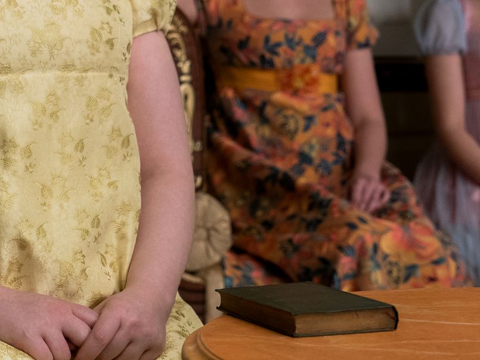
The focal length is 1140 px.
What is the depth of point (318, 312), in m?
1.288
